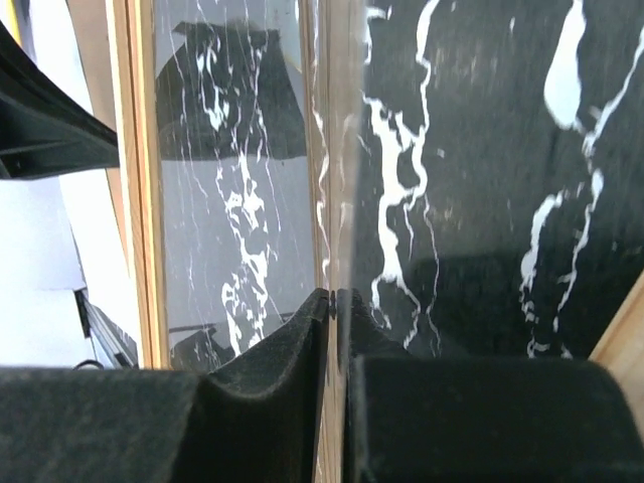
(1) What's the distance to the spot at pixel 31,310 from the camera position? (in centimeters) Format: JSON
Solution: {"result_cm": 78.8}
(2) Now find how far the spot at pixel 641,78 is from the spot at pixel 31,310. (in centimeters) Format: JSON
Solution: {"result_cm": 91.6}
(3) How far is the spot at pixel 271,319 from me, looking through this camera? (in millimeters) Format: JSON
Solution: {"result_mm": 236}
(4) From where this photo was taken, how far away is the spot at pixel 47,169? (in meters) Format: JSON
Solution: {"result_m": 0.328}
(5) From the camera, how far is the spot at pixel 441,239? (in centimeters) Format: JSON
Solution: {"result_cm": 13.4}
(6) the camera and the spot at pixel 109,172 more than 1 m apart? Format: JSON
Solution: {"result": false}
